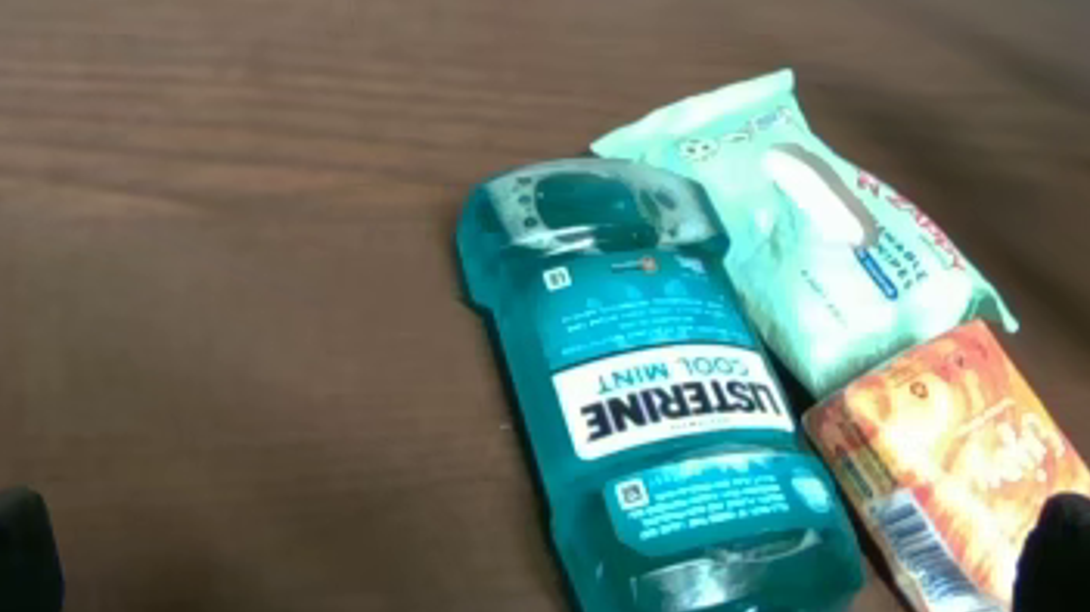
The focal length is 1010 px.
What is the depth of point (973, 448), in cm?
23.8
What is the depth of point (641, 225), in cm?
27.3
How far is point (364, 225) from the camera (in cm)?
30.5
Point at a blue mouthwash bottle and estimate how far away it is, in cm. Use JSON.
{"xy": [700, 523], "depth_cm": 21.1}
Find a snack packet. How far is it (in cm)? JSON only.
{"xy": [948, 455], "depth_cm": 23.7}
